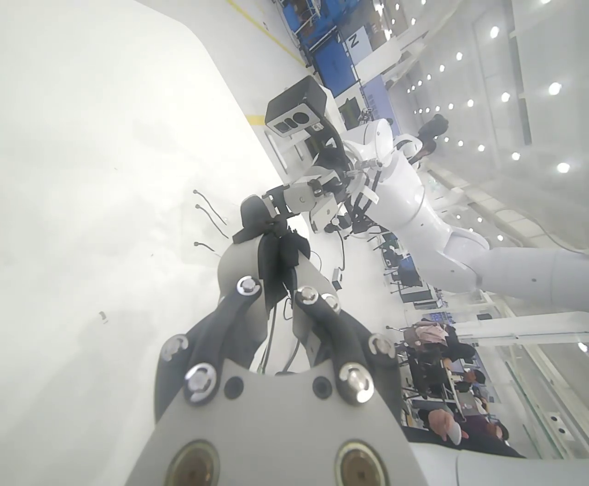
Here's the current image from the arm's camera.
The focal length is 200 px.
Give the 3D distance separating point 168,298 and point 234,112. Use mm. 483
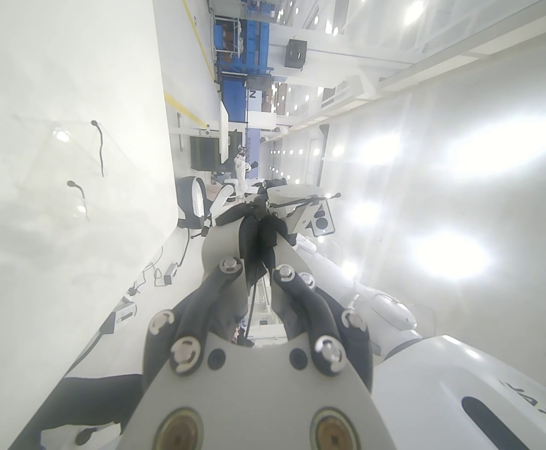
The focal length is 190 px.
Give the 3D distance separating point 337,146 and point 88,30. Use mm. 6031
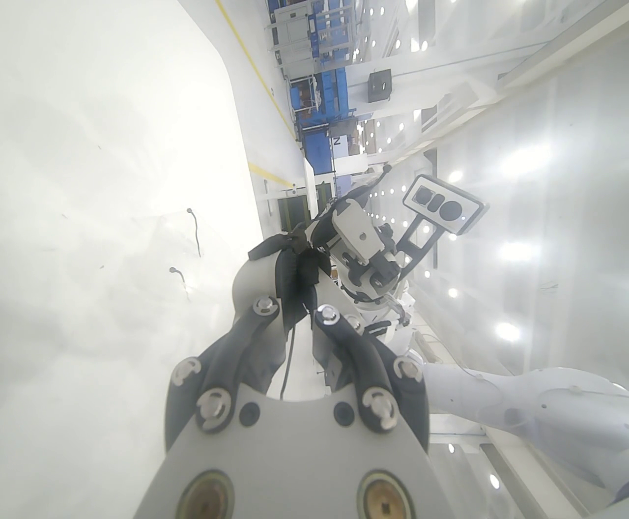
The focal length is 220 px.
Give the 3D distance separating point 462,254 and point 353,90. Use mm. 4411
